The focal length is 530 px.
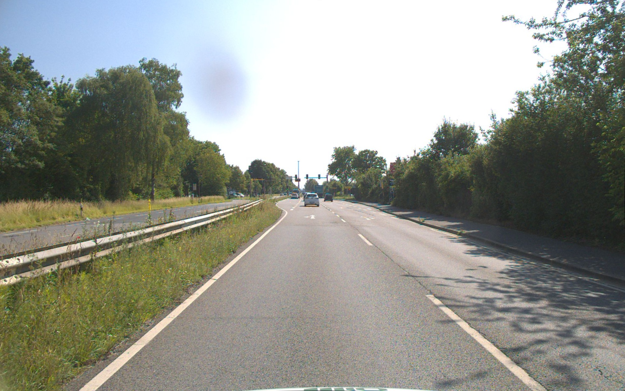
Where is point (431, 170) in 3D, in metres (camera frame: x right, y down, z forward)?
(8.67, -1.61, 40.13)

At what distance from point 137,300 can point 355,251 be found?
9.07m

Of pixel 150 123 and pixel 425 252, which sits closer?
pixel 425 252

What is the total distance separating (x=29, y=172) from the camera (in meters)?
46.5

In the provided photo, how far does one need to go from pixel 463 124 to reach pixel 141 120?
108 feet

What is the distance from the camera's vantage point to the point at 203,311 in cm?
699

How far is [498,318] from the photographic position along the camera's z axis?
664 cm

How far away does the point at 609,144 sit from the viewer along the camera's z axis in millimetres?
13759

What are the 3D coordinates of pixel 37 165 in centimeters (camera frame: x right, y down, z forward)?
(-2387, -222, 4482)

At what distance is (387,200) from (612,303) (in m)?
68.6

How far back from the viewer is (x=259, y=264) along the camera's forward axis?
1151 centimetres

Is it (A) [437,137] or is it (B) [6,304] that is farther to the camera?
(A) [437,137]

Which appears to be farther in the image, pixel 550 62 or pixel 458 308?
pixel 550 62

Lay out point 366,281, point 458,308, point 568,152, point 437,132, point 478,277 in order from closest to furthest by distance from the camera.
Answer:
1. point 458,308
2. point 366,281
3. point 478,277
4. point 568,152
5. point 437,132

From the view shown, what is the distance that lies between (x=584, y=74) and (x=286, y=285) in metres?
10.9

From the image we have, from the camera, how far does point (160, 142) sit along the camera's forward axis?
57548mm

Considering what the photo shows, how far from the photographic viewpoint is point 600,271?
11095 mm

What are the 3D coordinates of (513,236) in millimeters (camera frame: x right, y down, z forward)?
(6924, 1493, 18547)

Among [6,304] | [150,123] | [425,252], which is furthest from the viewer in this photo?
[150,123]

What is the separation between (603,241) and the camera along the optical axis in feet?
51.2

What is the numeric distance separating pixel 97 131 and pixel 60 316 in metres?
52.4

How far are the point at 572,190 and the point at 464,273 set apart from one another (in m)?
8.78

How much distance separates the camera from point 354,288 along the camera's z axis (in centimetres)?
870
